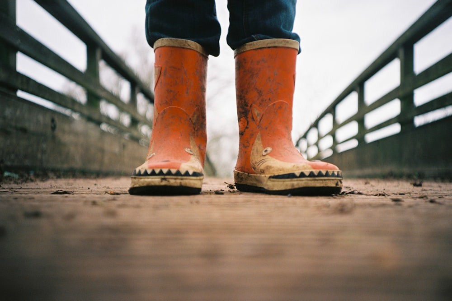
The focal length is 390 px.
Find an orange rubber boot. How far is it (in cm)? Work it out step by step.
Position in the image: (176, 122)
Endpoints: (168, 193), (184, 40)
Span in pixels = sqrt((184 - 168)^2 + (193 - 40)^2) = 154 px
Real span ≈ 22.4 cm
Depth = focal length * real span / span in pixels = 390 * 22.4 / 154 = 56.7 cm
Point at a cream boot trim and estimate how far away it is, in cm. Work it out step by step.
Position in the image: (267, 44)
Endpoints: (234, 51), (297, 41)
Span in pixels = sqrt((297 - 234)^2 + (51 - 41)^2) = 64 px
Real span ≈ 9.4 cm
Depth = focal length * real span / span in pixels = 390 * 9.4 / 64 = 57.3 cm
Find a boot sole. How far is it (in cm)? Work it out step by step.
Position in the image: (290, 182)
Endpoints: (235, 182), (341, 182)
Span in pixels = 341 - 235 = 106 px
Real span ≈ 13.8 cm
Depth = focal length * real span / span in pixels = 390 * 13.8 / 106 = 50.8 cm
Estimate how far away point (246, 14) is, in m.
0.588
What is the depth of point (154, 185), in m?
0.476
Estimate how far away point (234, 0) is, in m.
0.596
